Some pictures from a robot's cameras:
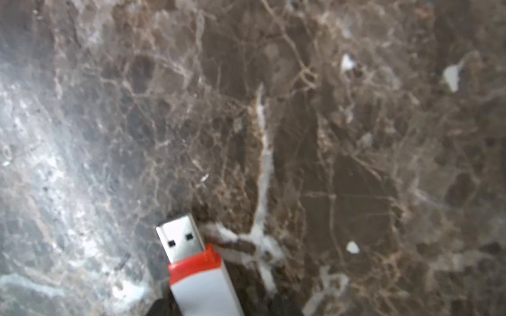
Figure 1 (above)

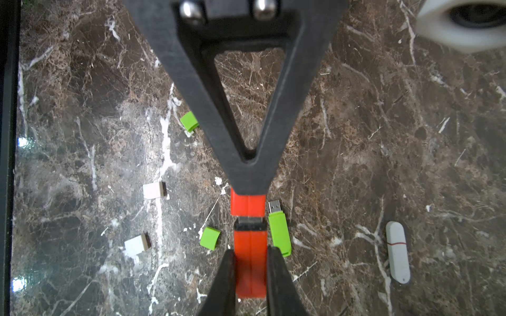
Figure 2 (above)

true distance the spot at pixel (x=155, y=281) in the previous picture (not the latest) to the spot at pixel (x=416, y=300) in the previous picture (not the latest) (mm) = 88
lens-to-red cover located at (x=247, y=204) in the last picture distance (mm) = 84
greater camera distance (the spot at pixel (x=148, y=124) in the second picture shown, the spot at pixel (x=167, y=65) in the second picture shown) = spot at pixel (x=148, y=124) in the second picture shown
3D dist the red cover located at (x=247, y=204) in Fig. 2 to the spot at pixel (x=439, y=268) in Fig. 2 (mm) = 268
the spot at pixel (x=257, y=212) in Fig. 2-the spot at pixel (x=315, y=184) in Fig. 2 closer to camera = spot at pixel (x=257, y=212) in Fig. 2
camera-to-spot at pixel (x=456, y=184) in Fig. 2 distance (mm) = 219
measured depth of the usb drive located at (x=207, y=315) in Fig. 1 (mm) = 89
